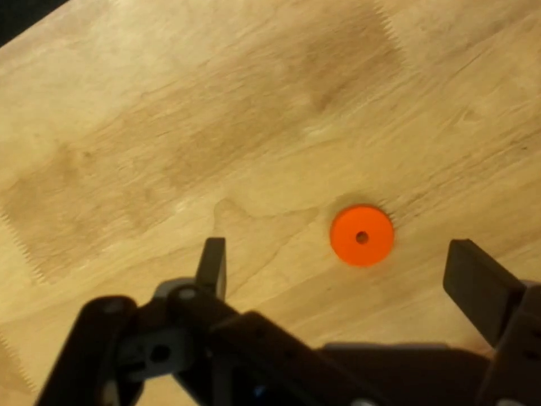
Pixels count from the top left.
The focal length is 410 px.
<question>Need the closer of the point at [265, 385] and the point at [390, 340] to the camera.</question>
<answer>The point at [265, 385], by the look of it.</answer>
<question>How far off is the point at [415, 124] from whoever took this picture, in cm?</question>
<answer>About 24.7 centimeters from the camera.</answer>
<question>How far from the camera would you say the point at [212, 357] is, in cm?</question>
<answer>The point at [212, 357] sits about 9.6 centimeters away.</answer>
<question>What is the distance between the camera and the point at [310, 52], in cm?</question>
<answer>The camera is 24.7 centimeters from the point at [310, 52].</answer>
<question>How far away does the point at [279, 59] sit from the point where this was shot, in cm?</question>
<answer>It's roughly 24.9 centimeters from the lens.</answer>
